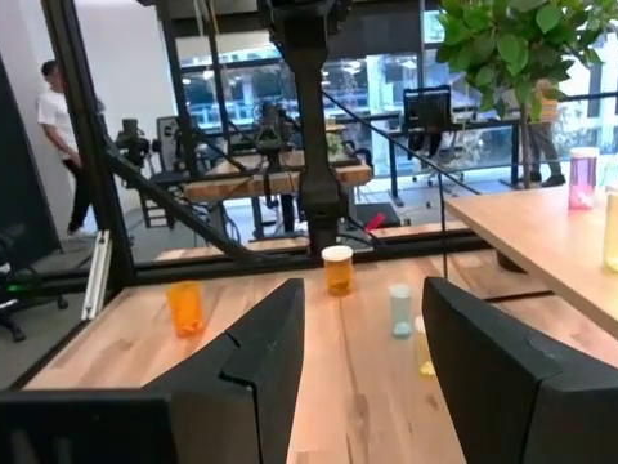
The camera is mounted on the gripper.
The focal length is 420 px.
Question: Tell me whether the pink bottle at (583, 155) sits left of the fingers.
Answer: no

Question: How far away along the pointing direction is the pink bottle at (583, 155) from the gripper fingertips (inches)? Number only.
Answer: 12.8

